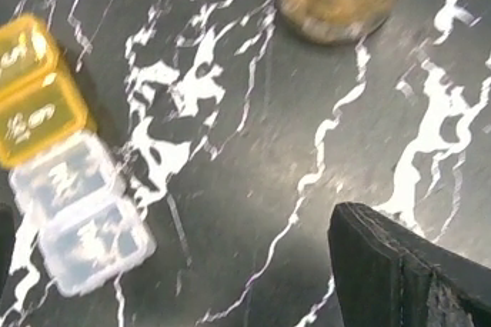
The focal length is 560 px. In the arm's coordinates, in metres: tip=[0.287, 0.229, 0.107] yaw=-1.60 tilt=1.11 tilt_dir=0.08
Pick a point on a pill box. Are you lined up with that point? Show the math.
Pill box: pixel (20, 52)
Spot straight below the gripper: (217, 236)
Gap right in the picture ≈ -0.079 m
Gap up in the picture ≈ 0.076 m
Picture right, in the arm's axes = (cos(yaw), sin(yaw)) = (cos(-1.60), sin(-1.60)) = (-0.029, -1.000)
Picture up, in the arm's axes = (-sin(yaw), cos(yaw)) = (1.000, -0.029)
Move = gap right × picture right + gap up × picture up = -0.079 × (-0.029, -1.000) + 0.076 × (1.000, -0.029) = (0.078, 0.077) m
New position = tip + move = (0.287, 0.229) + (0.078, 0.077) = (0.365, 0.306) m
Distance to move = √(0.078² + 0.077²) = 0.110 m
Lined up (within 0.02 m)? 0.110 ≥ 0.02, so no
